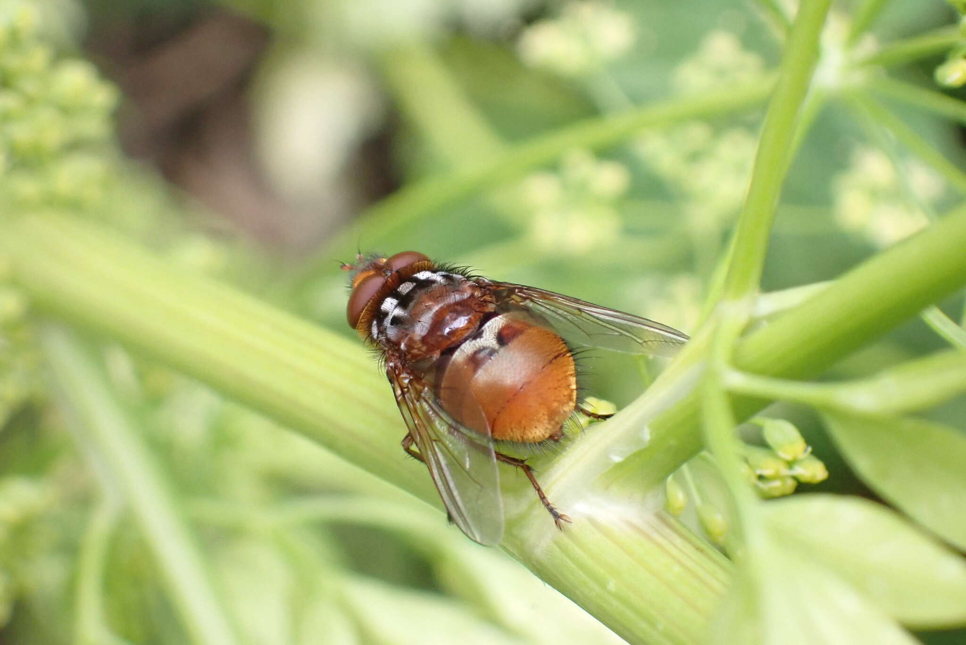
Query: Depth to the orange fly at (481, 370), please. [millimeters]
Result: Around 56 mm.
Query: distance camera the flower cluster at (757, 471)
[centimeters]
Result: About 4.6 cm.
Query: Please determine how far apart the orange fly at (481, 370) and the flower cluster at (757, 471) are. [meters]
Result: About 0.014 m.
